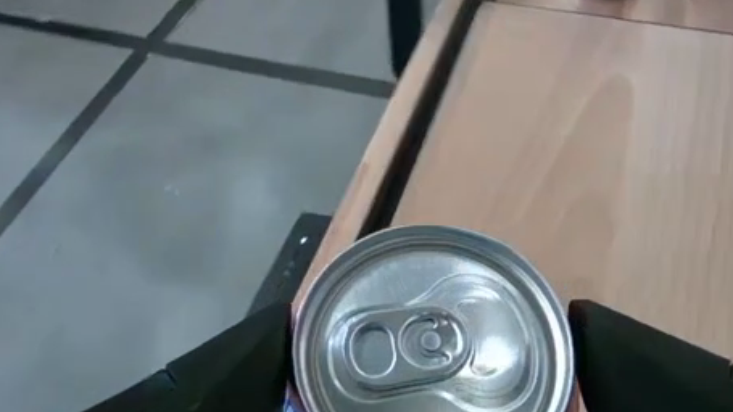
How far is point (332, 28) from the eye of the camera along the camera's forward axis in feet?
5.881

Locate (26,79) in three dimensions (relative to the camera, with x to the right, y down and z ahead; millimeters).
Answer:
(-1162, -430, 1845)

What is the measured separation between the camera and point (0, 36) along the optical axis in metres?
2.023

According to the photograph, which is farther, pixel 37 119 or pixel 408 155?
pixel 37 119

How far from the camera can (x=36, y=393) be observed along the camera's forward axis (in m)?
1.160

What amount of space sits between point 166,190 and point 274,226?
350mm

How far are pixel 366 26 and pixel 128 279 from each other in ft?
3.560

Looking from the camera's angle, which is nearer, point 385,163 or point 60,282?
point 385,163

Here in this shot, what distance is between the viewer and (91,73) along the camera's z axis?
71.84 inches

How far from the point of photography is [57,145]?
5.371 ft

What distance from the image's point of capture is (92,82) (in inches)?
70.40

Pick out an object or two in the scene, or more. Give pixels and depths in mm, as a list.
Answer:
- can (430, 367): 90 mm

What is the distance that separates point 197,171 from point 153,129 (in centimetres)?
25.1

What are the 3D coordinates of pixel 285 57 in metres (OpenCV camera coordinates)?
(-0.260, -0.482, 1.739)

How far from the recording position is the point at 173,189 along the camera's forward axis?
4.791 feet

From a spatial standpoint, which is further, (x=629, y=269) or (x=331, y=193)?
(x=331, y=193)

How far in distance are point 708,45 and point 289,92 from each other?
4.670 ft

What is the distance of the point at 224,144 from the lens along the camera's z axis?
5.040 feet
